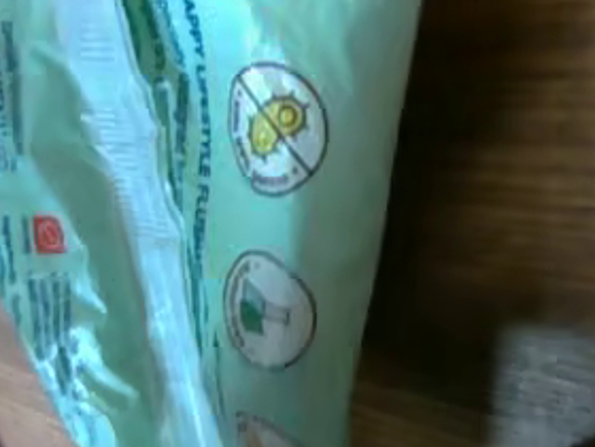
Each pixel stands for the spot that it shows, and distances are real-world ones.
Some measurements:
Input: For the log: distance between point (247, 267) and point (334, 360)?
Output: Measured in 3D, the distance from point (247, 267) to point (334, 360) is 0.015 metres.
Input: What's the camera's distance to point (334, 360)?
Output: Point (334, 360) is at a depth of 0.081 metres.
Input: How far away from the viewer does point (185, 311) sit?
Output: The distance between the lens and point (185, 311) is 0.087 metres.
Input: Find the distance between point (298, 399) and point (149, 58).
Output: The distance of point (298, 399) from point (149, 58) is about 0.042 metres.
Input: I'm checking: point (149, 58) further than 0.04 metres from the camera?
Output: Yes.
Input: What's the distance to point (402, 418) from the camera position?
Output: The distance between the lens and point (402, 418) is 0.106 metres.
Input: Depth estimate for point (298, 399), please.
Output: In this image, the depth of point (298, 399) is roughly 0.082 metres.
